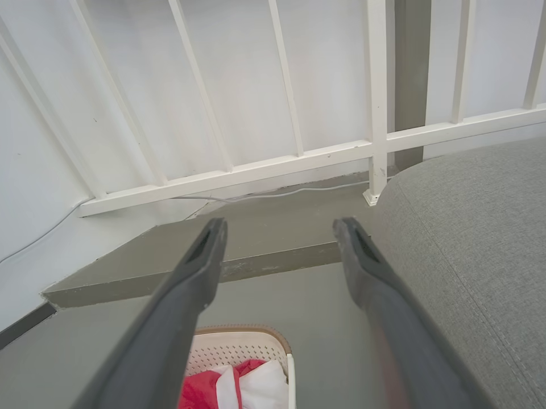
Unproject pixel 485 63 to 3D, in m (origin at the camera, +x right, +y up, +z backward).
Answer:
(0.626, 0.417, -0.796)

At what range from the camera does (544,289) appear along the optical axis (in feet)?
0.710

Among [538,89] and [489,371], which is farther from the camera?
[538,89]

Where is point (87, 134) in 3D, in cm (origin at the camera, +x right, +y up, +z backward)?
(-52.6, 19.9, -77.5)

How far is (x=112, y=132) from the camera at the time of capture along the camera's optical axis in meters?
0.822

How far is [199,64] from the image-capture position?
84.4 centimetres

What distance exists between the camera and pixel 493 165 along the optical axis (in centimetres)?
36.1

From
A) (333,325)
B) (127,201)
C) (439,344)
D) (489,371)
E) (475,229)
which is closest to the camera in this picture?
(439,344)

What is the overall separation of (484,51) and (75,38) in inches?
44.53

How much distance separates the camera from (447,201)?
0.343m

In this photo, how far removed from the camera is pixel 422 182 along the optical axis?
39.6 cm

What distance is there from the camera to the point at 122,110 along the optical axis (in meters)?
0.675

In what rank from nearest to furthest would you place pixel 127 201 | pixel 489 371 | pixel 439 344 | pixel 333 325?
pixel 439 344 → pixel 489 371 → pixel 333 325 → pixel 127 201

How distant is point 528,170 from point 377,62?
0.411 meters

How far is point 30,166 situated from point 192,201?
1.598ft

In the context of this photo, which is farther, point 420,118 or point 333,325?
point 420,118

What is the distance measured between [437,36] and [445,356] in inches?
40.04

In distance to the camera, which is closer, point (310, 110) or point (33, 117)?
point (33, 117)

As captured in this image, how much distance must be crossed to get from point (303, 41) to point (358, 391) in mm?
884

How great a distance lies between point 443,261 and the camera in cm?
29.6

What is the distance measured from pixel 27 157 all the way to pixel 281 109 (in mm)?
726

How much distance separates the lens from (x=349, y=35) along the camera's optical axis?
2.669ft

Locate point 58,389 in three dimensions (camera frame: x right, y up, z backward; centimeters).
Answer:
(-49.1, -42.5, -61.1)
